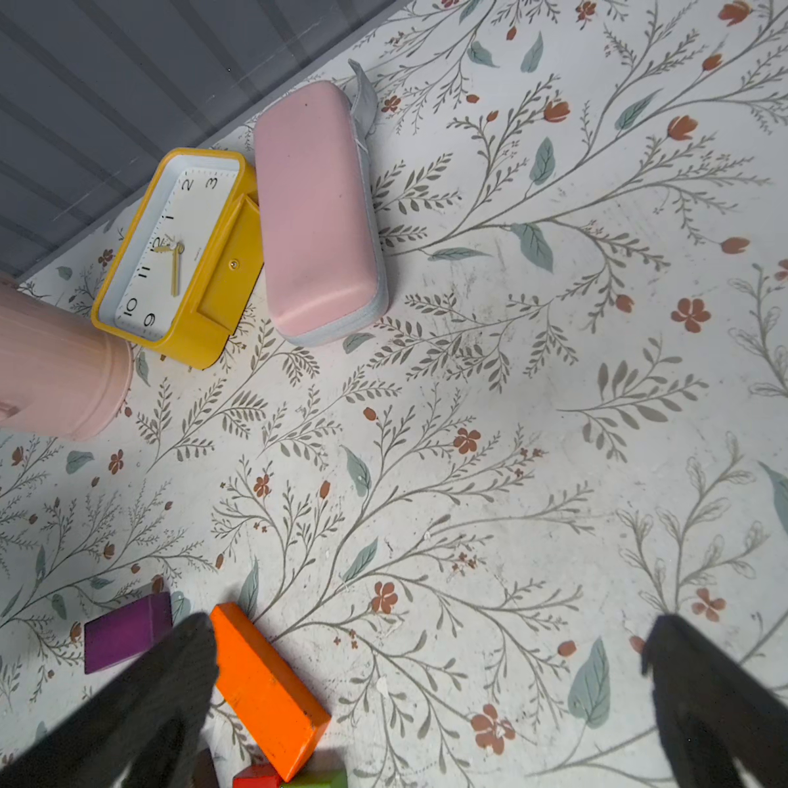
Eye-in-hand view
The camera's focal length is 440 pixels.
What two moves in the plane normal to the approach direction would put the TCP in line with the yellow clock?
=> 19.3 centimetres left, 2.3 centimetres up.
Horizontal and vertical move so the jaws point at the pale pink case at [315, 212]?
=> 7.8 centimetres left, 5.6 centimetres up.
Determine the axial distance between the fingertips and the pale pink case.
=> Around 22.5 centimetres.
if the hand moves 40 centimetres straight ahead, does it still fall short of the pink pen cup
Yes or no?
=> No.
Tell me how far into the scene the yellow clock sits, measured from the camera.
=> Around 32.8 centimetres.
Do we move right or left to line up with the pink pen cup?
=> Left.
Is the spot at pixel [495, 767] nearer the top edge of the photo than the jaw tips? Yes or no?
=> No.
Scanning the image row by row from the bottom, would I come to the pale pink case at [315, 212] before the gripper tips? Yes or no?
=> No.
